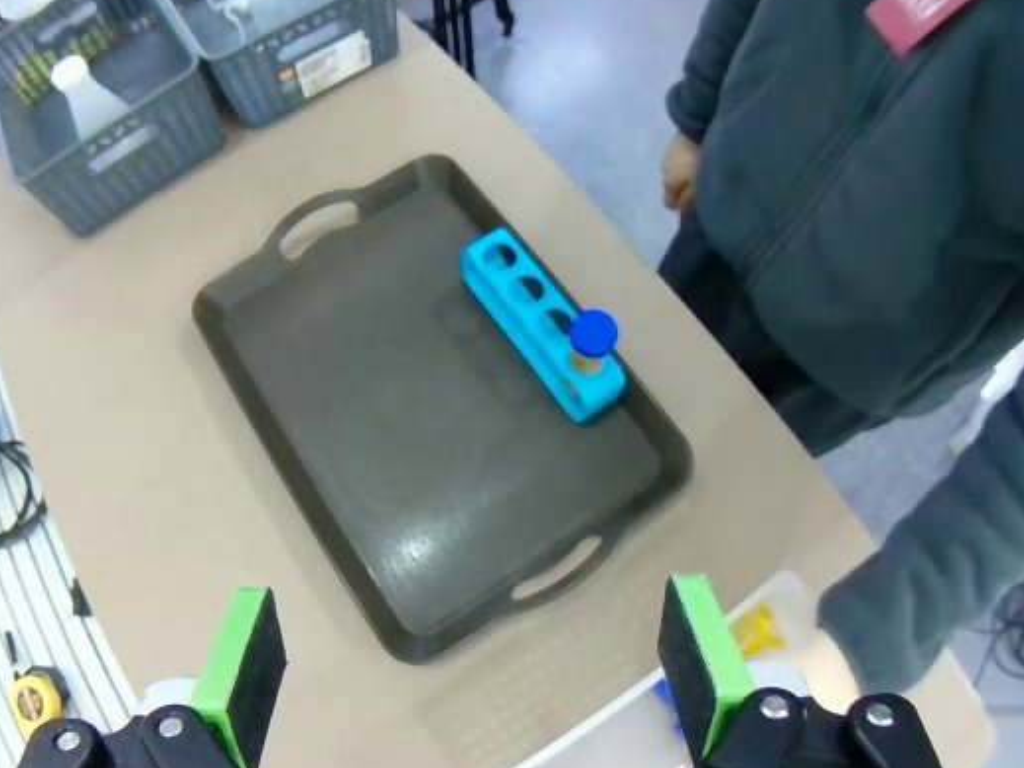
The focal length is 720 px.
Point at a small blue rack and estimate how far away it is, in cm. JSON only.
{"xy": [545, 328], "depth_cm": 56.8}
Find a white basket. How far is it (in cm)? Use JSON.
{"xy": [577, 767], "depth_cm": 50.0}
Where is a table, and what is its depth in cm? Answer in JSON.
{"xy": [127, 303], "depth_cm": 66.8}
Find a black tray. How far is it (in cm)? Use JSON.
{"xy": [403, 482], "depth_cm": 58.2}
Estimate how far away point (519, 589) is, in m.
0.545
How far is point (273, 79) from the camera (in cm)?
67.7
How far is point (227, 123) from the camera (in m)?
0.741
